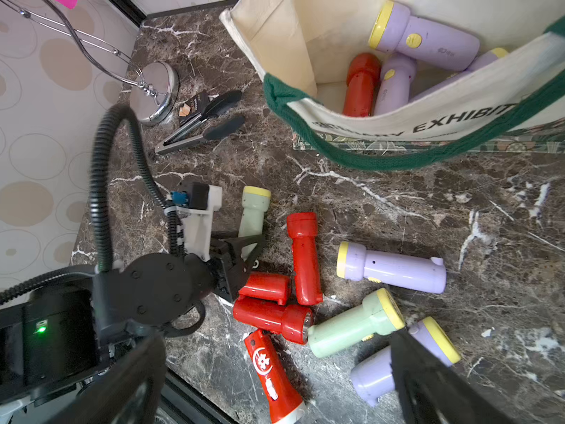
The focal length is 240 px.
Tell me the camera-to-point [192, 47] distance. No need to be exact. Approximately 548 mm.
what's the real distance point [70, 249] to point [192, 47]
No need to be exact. Approximately 614 mm.
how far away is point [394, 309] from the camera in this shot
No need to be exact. Approximately 276 mm.
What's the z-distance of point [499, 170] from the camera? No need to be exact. Approximately 294 mm.
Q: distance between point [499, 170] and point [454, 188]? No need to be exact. Approximately 49 mm.
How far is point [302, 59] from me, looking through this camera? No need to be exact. Approximately 276 mm.
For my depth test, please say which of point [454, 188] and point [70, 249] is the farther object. Point [70, 249].
